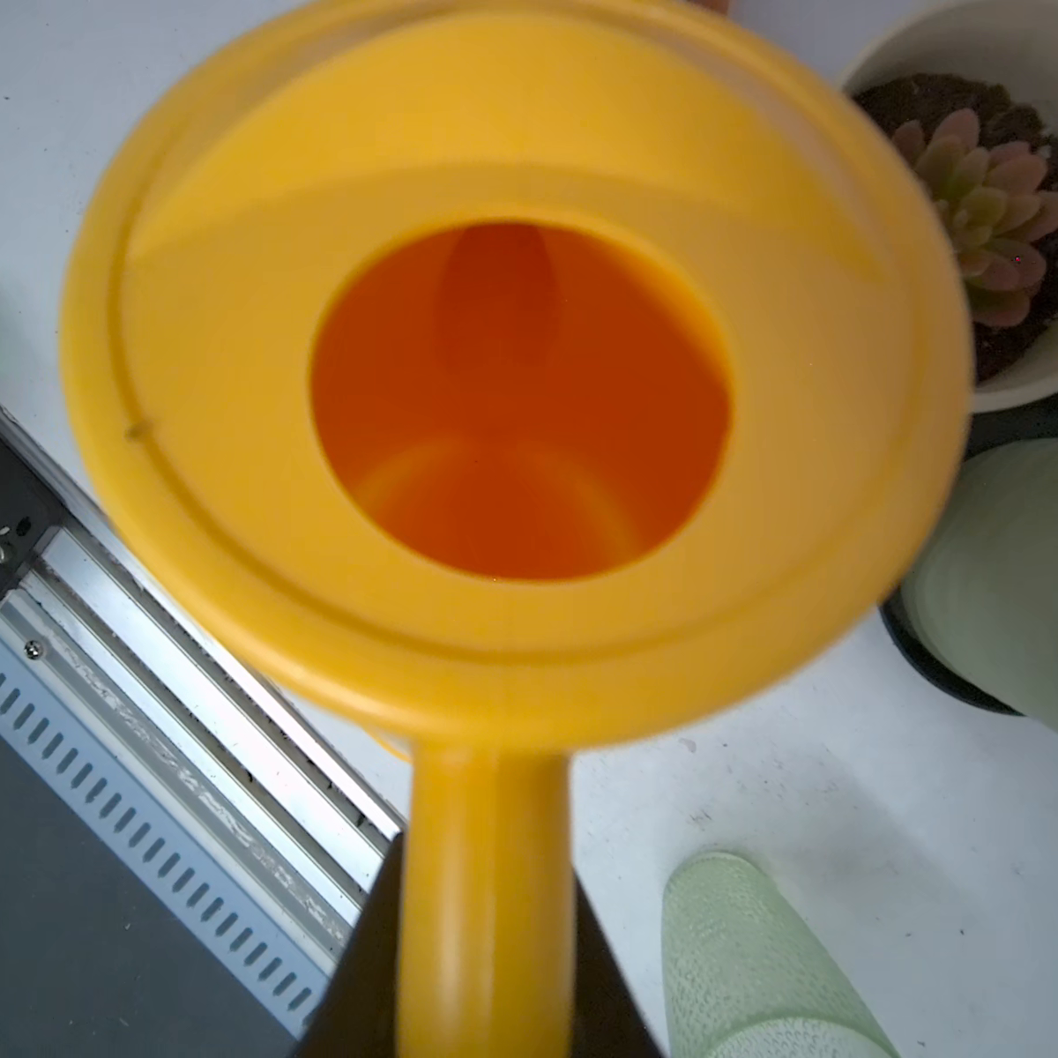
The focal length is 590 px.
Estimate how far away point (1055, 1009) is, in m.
0.279
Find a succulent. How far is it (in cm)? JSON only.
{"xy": [998, 211], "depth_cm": 16.3}
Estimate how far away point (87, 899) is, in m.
0.335
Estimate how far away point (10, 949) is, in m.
0.344
